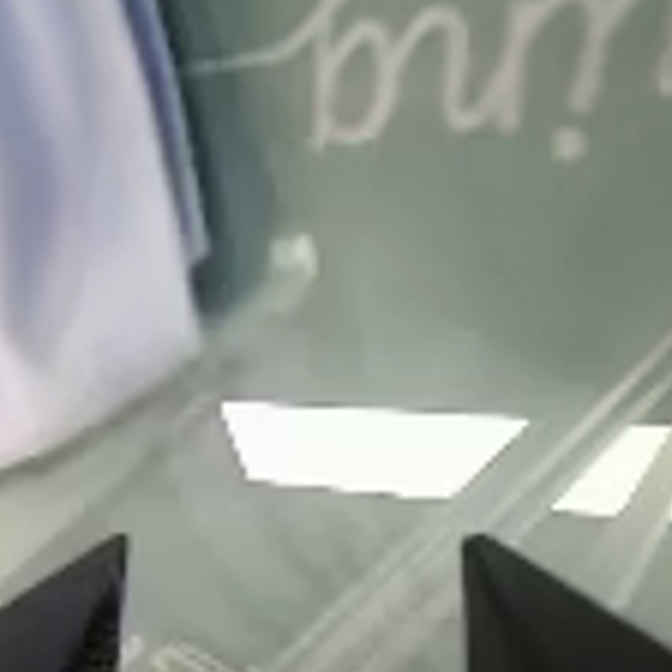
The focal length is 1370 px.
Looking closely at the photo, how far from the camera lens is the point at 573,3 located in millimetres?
158

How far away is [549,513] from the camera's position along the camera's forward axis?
0.203m

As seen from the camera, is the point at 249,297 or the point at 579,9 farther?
the point at 249,297

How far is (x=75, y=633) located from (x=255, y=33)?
85mm

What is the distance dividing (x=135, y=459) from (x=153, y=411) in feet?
0.056

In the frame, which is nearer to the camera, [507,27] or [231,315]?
[507,27]

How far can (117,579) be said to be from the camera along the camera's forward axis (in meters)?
0.180

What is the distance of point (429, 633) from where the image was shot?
237mm

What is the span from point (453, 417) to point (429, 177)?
40mm

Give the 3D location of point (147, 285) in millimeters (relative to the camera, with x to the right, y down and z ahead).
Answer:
(-31, -8, 221)

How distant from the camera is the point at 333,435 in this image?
0.740 ft

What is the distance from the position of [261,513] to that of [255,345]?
39mm

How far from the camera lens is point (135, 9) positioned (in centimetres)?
19.4

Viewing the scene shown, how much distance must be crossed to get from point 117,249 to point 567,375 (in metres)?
0.076

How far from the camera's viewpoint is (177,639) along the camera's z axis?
0.295m

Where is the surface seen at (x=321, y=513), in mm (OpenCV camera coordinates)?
(-3, 31, 239)

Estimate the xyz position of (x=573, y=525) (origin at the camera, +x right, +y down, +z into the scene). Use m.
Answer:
(0.034, 0.027, 0.201)

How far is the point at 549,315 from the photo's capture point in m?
0.184

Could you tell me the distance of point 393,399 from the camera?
0.212 metres

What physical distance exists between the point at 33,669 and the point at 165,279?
86 mm

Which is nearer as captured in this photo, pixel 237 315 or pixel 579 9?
pixel 579 9
